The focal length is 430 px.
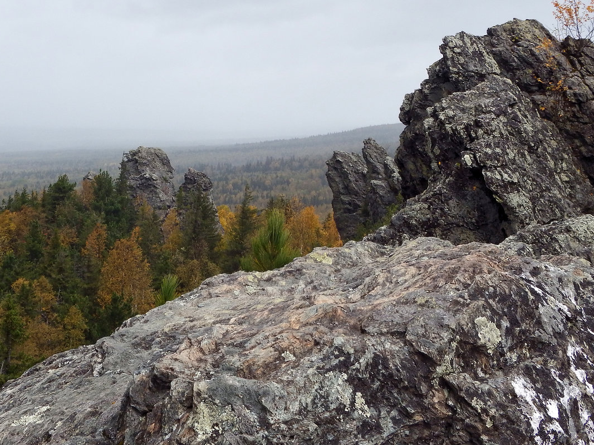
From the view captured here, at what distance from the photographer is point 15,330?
72.9 ft

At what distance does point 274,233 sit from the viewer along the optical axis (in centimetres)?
938

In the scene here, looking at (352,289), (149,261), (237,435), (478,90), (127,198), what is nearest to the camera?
(237,435)

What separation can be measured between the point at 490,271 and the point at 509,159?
685 cm

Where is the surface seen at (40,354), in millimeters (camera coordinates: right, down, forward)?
(-16792, 8681, 28503)

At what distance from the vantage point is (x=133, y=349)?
5.46 meters

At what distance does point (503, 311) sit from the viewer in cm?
413

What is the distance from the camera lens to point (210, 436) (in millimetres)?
3244

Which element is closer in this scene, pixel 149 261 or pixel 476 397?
pixel 476 397

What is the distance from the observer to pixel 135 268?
3671 centimetres

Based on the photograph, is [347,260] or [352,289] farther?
[347,260]

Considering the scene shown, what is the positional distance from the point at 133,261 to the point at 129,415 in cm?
3557

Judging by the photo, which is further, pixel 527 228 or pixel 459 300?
pixel 527 228

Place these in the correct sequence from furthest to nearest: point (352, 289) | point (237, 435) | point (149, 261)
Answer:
point (149, 261) → point (352, 289) → point (237, 435)

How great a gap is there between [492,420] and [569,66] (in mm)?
14207

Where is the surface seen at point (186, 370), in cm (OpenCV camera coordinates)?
(-100, 135, 391)

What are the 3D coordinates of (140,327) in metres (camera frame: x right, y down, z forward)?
(-2.17, 1.46, 5.96)

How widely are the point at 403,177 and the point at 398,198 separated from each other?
2471 centimetres

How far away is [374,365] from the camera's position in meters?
3.71

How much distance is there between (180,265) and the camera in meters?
40.5

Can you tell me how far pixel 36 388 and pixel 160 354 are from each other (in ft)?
4.94

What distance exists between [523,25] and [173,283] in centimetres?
1521

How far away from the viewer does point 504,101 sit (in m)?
11.4
